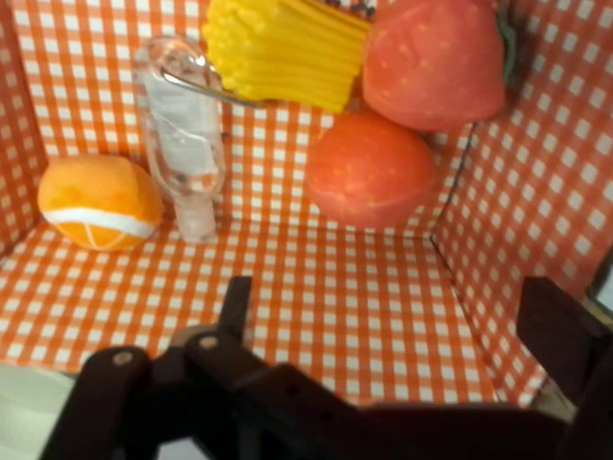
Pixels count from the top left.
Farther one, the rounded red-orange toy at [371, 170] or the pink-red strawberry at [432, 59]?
The rounded red-orange toy.
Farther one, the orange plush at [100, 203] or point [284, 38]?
The orange plush at [100, 203].
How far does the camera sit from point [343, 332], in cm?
23.1cm.
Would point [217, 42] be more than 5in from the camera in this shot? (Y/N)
Y.
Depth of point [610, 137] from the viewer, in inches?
6.2in.
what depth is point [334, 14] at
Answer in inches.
7.5in.
